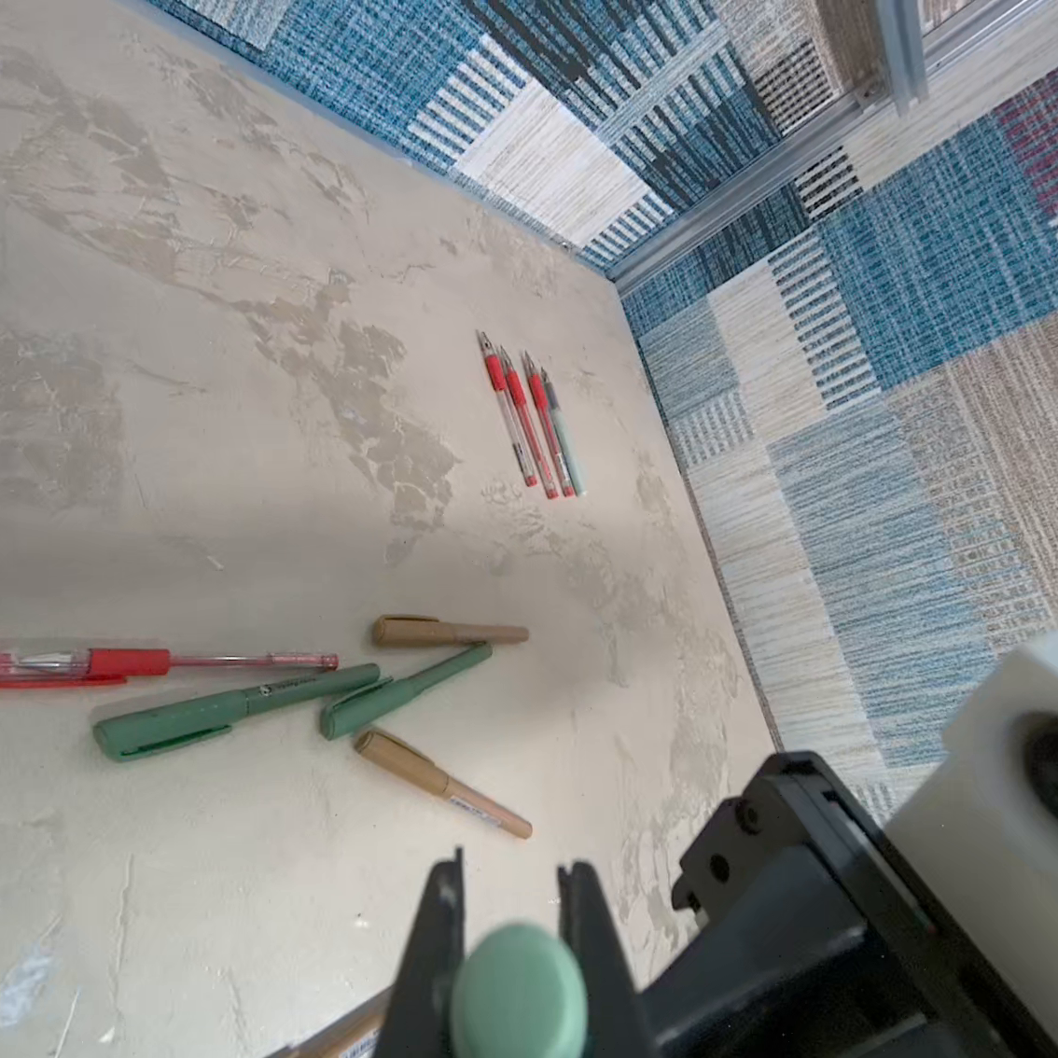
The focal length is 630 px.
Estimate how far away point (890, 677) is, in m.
0.753
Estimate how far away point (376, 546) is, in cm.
38.9
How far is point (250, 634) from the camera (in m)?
0.308
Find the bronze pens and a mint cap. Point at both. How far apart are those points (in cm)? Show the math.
Bronze pens: at (449, 633), depth ≈ 39.6 cm
Mint cap: at (519, 1009), depth ≈ 6.3 cm
Offset across the image ≈ 4.6 cm
Depth offset = 39.6 − 6.3 = 33.3 cm
Straight-line distance = √(offset across the image² + depth offset²) = √(4.6² + 33.3²) = 33.6 cm
